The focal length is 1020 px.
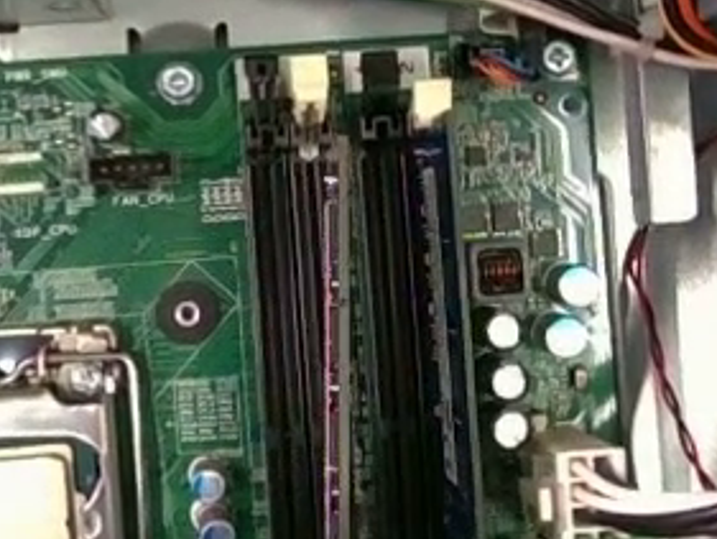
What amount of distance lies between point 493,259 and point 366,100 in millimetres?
38

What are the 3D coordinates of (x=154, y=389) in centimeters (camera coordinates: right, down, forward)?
(-3.9, 2.2, 19.0)

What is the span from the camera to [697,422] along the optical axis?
217 millimetres

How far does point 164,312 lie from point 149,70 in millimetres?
46

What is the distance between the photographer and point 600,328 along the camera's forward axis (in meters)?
0.198

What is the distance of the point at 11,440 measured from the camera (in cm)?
18.3

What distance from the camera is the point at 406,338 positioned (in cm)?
18.5

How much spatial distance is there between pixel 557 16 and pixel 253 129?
0.194 ft

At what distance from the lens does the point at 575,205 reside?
197 mm

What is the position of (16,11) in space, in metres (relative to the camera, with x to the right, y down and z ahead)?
(-0.063, -0.048, 0.181)

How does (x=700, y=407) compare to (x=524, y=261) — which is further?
(x=700, y=407)

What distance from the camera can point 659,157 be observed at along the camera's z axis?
205 mm

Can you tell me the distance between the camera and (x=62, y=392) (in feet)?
0.607

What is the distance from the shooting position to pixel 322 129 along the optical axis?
17.9 centimetres

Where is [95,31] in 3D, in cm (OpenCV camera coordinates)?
(-5.2, -4.7, 19.6)

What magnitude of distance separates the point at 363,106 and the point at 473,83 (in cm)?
2.6

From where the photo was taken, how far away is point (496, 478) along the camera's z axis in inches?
7.56

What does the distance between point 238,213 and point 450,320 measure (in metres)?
0.044

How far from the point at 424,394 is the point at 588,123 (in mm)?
62

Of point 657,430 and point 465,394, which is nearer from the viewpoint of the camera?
point 465,394

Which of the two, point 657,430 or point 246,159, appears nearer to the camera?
point 246,159
